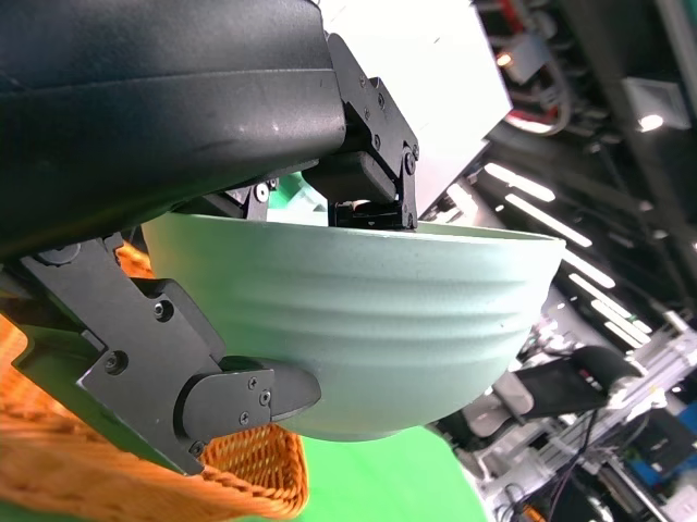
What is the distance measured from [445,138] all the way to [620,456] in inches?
78.91

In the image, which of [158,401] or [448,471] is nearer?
[158,401]

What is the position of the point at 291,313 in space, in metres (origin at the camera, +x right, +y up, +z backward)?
(-0.021, -0.016, -0.137)

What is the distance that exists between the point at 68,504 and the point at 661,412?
279.5cm

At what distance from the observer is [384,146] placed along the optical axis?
14.0 centimetres

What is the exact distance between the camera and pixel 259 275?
0.134m

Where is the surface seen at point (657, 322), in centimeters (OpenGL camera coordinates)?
(308.5, -61.5, -431.9)

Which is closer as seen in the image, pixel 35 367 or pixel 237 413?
pixel 35 367

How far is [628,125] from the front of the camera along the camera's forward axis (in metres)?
2.776

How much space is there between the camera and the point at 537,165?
4462 mm

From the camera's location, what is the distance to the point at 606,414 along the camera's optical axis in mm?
2022

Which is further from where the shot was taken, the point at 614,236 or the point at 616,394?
the point at 614,236

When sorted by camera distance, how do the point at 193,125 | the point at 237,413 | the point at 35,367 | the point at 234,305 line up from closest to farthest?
the point at 193,125
the point at 35,367
the point at 237,413
the point at 234,305

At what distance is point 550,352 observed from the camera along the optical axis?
6.552 ft

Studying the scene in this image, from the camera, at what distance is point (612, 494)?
224.7 cm

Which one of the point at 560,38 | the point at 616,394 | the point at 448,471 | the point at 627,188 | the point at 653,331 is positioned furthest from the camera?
the point at 653,331

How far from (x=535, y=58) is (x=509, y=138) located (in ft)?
5.041

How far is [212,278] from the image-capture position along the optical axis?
5.57 inches

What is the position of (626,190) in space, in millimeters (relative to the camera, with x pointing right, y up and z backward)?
(2220, 588, -3463)

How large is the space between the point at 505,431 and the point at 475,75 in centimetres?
161.7

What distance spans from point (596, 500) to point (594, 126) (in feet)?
8.583

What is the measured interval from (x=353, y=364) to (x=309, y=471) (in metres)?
0.342

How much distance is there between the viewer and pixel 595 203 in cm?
436.0
